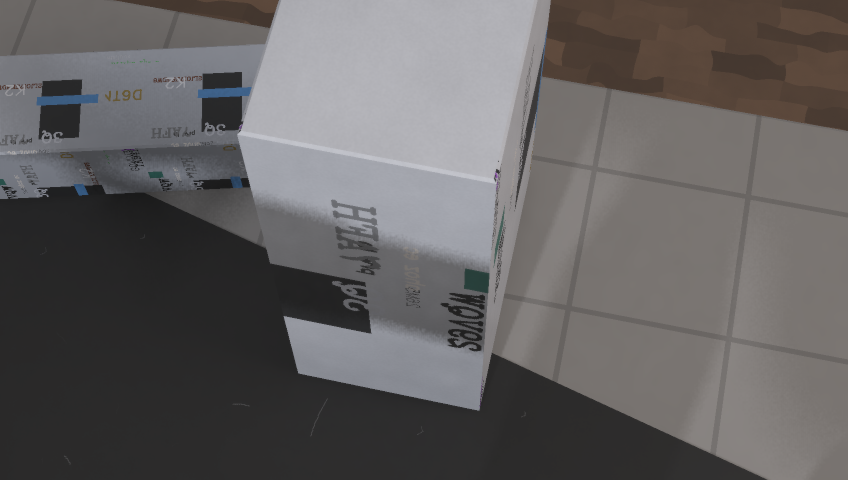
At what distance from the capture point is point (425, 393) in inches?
19.71

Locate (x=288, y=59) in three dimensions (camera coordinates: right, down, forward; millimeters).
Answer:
(-33, -45, 365)

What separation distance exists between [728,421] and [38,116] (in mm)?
261

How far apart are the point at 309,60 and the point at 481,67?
42 mm

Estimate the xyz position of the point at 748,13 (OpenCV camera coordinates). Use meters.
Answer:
(0.360, -0.252, 1.640)

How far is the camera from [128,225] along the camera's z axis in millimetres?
536

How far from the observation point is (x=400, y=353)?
47.0 cm

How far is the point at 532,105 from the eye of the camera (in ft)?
1.499

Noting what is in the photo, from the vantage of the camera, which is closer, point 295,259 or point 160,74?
point 295,259

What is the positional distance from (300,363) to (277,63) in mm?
161

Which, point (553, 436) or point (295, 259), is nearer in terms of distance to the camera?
point (295, 259)

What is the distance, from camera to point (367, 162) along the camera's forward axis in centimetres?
35.5

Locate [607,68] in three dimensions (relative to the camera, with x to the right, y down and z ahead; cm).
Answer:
(20.0, -18.7, 161.2)

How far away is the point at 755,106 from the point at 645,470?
1151 millimetres

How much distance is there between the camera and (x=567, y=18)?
64.55 inches

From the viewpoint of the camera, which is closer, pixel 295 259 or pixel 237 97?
pixel 295 259

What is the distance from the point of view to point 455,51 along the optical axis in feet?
1.198

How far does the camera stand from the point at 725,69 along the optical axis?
1.610 metres

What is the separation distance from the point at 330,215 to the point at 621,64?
126.4cm

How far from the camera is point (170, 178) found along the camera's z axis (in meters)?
0.532

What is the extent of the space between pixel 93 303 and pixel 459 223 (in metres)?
0.197
